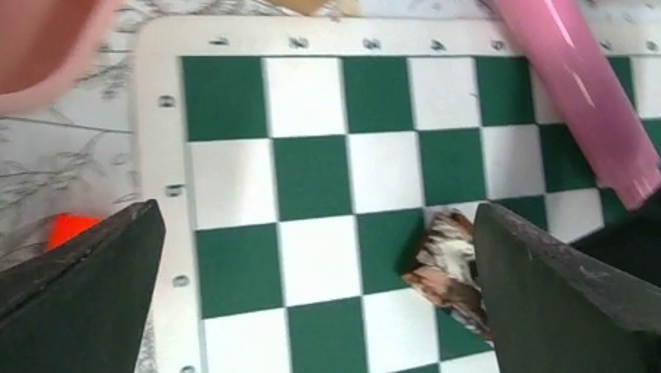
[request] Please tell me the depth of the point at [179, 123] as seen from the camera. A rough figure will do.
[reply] I'd estimate 27 centimetres.
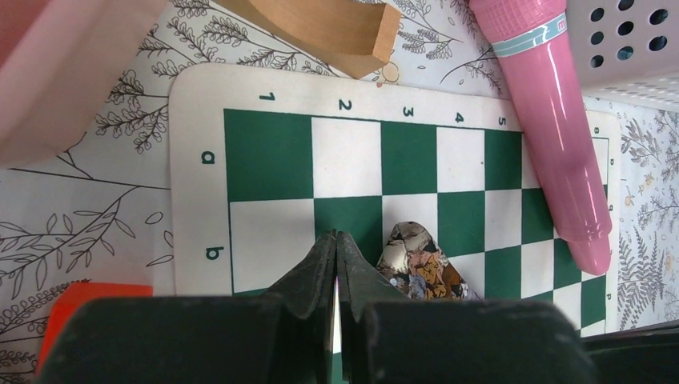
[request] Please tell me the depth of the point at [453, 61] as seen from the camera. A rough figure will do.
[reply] I'd estimate 19 centimetres.
